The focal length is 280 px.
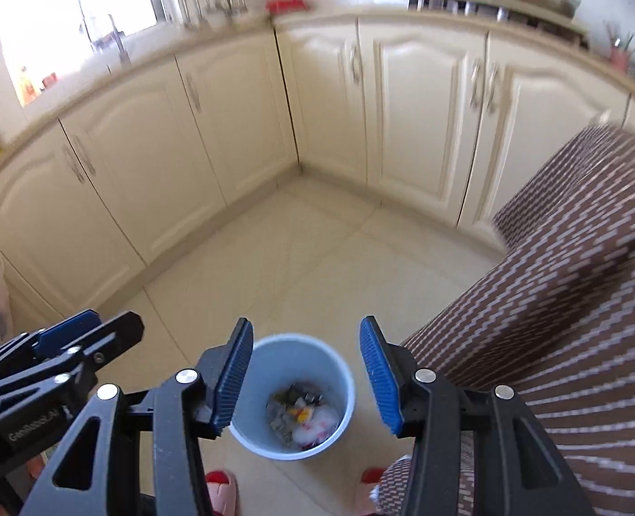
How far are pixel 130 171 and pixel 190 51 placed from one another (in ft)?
1.446

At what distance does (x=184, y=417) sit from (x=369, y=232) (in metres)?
0.976

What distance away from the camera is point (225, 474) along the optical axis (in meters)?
0.487

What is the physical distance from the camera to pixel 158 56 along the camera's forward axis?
0.568m

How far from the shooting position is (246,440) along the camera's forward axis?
37.7 centimetres

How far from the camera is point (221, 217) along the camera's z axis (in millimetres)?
1065

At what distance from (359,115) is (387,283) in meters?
0.563

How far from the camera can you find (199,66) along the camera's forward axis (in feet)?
2.262

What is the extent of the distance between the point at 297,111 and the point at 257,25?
0.407m

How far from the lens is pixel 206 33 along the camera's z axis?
2.065ft

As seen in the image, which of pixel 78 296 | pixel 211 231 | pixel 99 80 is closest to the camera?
pixel 99 80

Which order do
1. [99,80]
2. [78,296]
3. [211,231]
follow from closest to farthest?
1. [99,80]
2. [78,296]
3. [211,231]

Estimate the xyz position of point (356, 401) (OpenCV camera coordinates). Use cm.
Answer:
(10.0, 35.1, 61.0)

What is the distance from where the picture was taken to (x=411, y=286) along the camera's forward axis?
32.31 inches

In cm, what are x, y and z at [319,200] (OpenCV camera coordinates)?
(0.9, -24.3, 116.1)

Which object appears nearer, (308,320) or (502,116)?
(502,116)

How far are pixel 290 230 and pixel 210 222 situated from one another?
0.320m

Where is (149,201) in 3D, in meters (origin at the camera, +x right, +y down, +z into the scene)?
(-0.569, -0.196, 0.805)

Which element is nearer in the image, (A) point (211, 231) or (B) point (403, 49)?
(B) point (403, 49)

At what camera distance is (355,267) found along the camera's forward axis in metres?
0.898

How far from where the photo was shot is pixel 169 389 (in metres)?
0.065

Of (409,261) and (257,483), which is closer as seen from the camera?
(257,483)

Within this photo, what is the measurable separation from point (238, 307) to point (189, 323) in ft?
0.578
